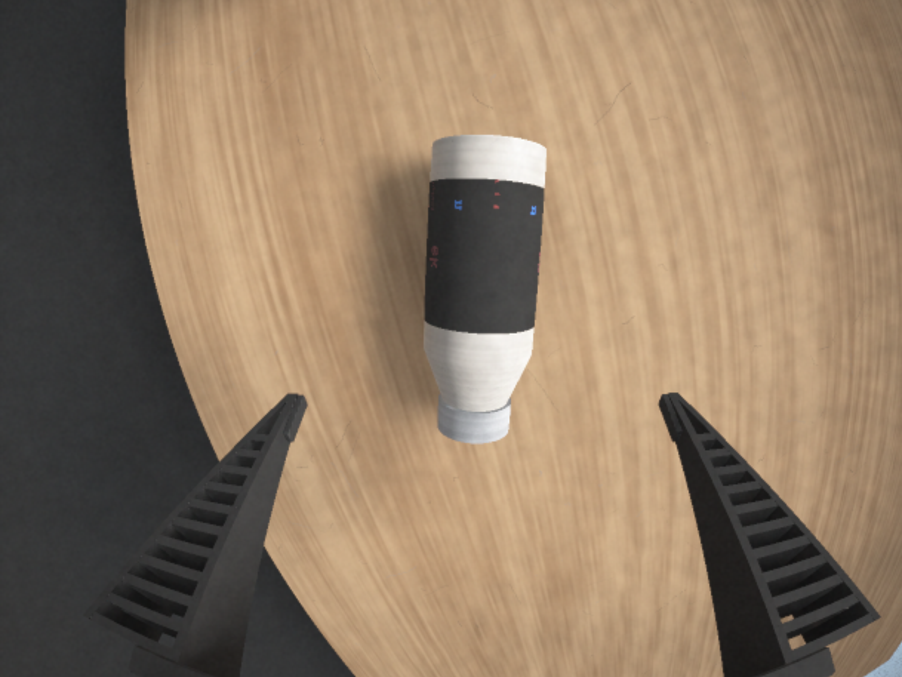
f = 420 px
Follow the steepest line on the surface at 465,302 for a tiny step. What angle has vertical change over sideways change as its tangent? ~12 deg
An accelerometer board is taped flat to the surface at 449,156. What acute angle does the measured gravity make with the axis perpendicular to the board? ~38 deg
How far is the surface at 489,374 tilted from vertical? ~64 deg
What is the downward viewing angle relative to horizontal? ~74 deg
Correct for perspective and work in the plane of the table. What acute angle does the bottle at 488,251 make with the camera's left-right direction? ~88 deg
